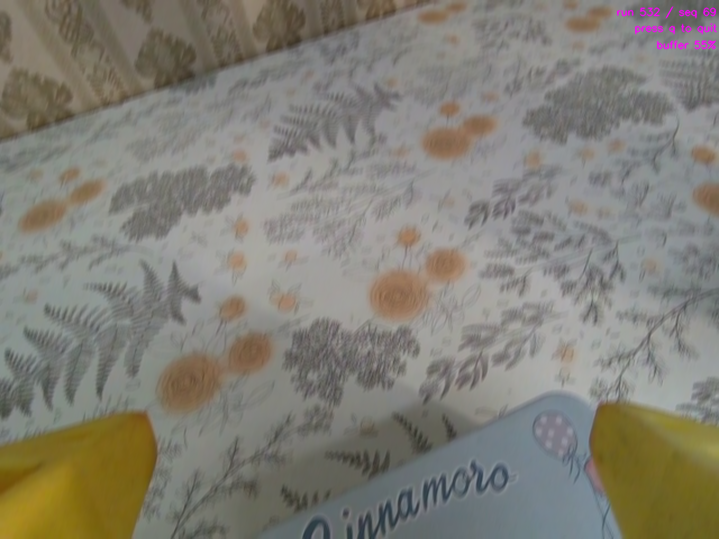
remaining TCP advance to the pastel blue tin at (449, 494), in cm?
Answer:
3.6cm
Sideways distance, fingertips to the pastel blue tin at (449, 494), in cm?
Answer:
2.9cm to the right
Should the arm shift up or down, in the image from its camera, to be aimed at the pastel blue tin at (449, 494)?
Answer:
down
